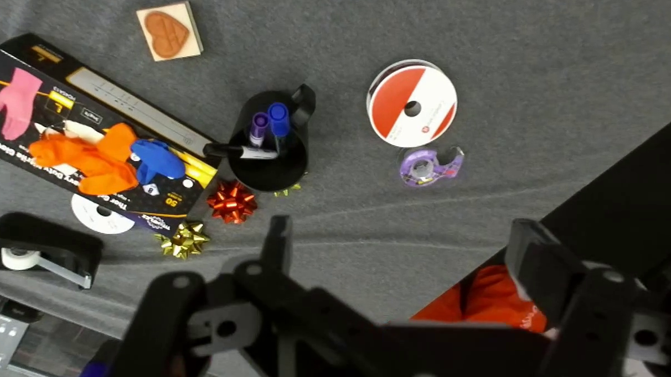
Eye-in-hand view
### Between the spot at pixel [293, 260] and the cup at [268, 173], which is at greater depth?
The spot at pixel [293, 260].

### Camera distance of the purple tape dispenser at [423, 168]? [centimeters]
52.0 cm.

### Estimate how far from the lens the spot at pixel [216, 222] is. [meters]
0.576 m.

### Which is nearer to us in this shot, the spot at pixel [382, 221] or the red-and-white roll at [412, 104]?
The red-and-white roll at [412, 104].

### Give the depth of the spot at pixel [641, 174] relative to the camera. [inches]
35.7 in.

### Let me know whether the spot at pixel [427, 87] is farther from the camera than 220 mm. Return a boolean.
True

